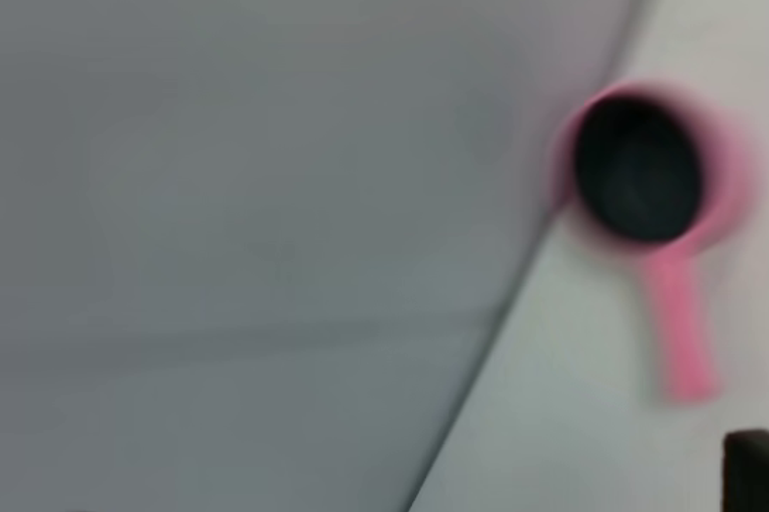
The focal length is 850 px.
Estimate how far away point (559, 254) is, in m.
0.507
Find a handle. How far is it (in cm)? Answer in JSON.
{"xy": [692, 380], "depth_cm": 45.3}
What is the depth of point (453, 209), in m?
0.478
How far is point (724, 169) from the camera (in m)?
0.435
